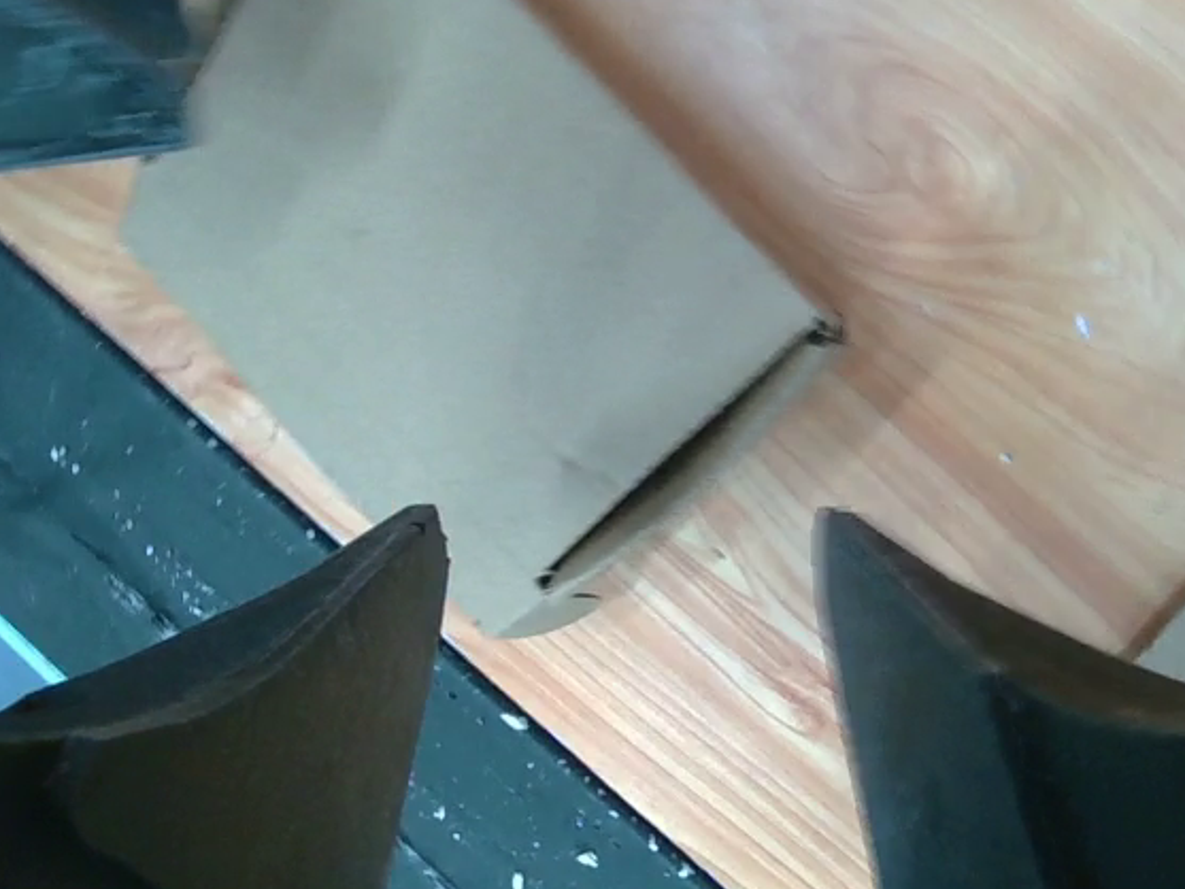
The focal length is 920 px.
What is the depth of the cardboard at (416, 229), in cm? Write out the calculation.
True span: about 13.2 cm
Endpoints: (226, 30), (681, 507)
Span in the image = sqrt((681 - 226)^2 + (507 - 30)^2) = 659 px
Distance from the camera = focal length * true span / span in the image = 920 * 13.2 / 659 = 18.4 cm
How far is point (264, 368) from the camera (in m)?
0.203
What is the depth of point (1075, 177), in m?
0.158
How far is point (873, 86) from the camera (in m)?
0.166
